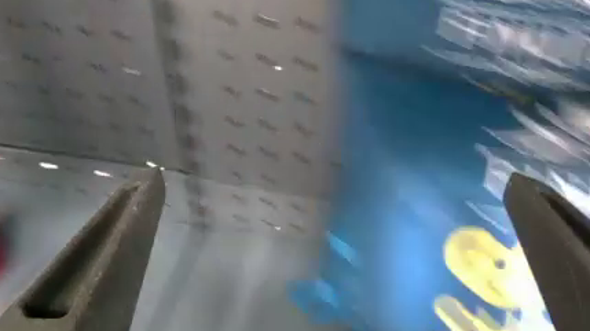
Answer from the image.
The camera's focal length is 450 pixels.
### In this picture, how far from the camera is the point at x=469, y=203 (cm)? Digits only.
17.0

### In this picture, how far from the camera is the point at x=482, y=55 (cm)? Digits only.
20.9

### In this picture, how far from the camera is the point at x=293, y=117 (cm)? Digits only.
31.0

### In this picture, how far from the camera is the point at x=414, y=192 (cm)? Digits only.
17.3

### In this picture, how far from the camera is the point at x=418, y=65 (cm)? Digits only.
21.5

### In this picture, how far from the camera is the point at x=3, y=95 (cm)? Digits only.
34.6

